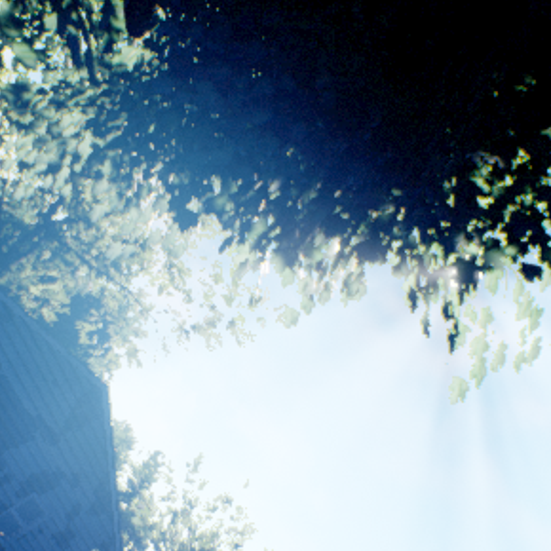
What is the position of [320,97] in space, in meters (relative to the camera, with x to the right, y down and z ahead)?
(0.29, -1.26, 5.05)

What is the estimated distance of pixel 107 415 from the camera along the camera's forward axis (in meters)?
16.6

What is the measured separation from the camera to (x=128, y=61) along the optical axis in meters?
15.2

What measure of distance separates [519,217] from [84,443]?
15.4 metres

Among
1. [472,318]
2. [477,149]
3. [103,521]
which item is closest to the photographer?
[477,149]

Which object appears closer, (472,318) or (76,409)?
(472,318)

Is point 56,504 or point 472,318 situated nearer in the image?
point 472,318

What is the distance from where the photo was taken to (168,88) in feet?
15.8

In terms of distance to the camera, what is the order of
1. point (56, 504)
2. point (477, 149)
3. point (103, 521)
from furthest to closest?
point (103, 521) > point (56, 504) > point (477, 149)

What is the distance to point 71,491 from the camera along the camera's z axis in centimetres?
1672

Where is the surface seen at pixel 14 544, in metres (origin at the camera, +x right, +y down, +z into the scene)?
(-7.60, 7.78, 15.74)

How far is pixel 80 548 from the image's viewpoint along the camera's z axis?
17.2 meters

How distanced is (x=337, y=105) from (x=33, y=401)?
1319cm

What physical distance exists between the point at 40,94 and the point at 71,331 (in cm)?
4841

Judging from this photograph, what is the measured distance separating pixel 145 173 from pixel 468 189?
23.2 ft

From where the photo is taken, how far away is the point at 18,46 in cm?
1449

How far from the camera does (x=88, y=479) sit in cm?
1703

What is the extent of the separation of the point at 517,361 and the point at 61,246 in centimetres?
2815

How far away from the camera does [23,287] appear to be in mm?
43263

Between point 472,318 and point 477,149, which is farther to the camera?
point 472,318

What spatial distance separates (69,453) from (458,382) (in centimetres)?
1093

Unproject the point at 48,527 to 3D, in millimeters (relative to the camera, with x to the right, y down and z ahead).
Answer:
(-6772, 7482, 16376)

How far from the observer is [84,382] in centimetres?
1652
